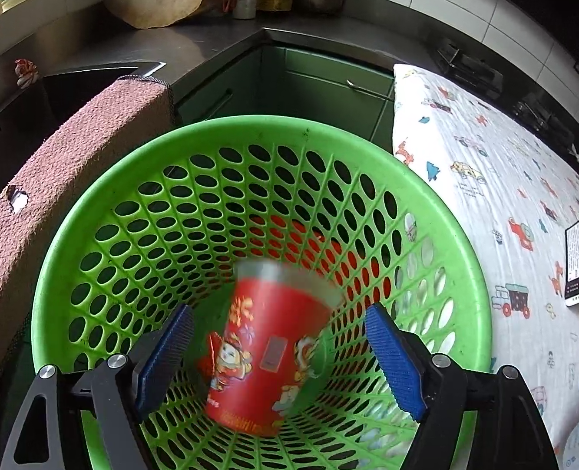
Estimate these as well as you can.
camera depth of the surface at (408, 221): 7.3 in
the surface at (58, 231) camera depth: 4.6 in
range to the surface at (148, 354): 2.9 in
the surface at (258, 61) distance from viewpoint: 20.6 in
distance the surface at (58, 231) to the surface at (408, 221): 9.4 in
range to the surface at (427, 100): 12.3 in
